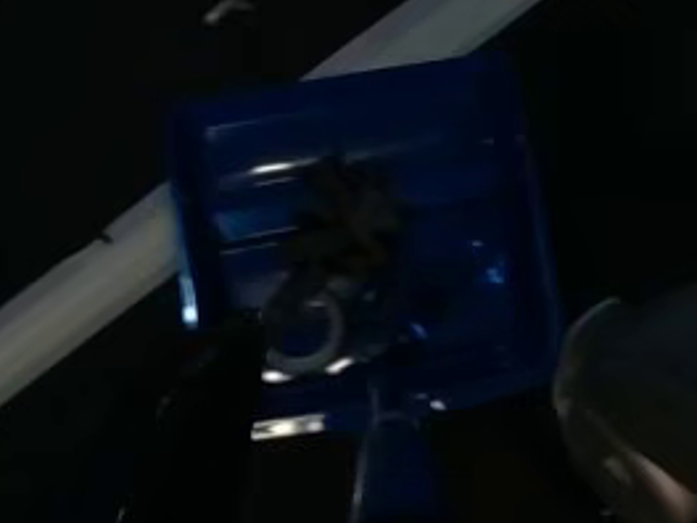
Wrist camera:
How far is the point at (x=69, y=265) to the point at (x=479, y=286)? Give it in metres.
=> 0.301 m.
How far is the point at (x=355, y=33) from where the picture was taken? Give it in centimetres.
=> 82.6 cm.
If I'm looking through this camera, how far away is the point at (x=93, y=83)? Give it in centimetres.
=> 83.3 cm.
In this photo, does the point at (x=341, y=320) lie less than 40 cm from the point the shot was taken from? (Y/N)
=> N.
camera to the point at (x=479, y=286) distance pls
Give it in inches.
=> 31.5 in.
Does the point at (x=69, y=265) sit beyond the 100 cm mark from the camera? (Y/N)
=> N.
